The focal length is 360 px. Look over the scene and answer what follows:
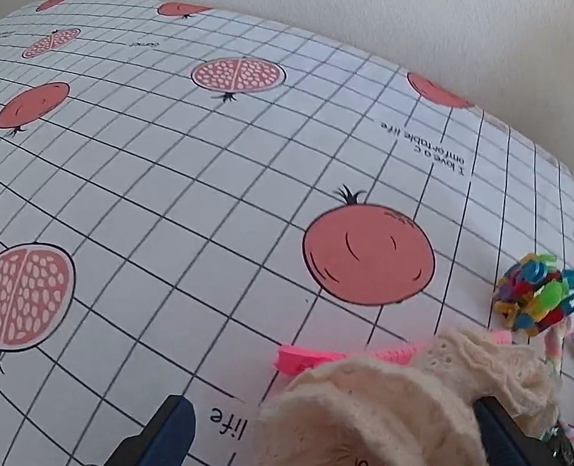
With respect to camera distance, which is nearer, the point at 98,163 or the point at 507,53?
the point at 98,163

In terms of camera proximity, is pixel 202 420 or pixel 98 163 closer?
pixel 202 420

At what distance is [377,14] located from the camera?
0.346 metres

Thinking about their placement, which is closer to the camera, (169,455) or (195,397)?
(169,455)

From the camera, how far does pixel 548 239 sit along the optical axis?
0.692 feet

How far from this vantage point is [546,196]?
0.241 meters

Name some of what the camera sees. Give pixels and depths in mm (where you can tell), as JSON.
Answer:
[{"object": "pink comb", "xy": [331, 356]}, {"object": "cream lace scrunchie", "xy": [390, 456]}, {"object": "tablecloth", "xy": [155, 191], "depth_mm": 188}]

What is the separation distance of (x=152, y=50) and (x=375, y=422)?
333mm

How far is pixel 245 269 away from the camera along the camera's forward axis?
6.57 inches

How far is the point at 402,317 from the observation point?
0.161 metres

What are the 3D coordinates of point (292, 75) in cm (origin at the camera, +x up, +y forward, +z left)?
(12.8, 27.3, -0.2)

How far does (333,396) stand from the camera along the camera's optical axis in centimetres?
9.1

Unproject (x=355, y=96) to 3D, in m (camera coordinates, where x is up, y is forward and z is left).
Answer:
(0.109, 0.267, -0.050)

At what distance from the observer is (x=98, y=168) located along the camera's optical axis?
195 millimetres

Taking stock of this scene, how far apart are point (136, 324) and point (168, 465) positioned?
0.076 metres

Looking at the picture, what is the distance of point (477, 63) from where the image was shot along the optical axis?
32.6 cm

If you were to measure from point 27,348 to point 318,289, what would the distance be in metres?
0.143
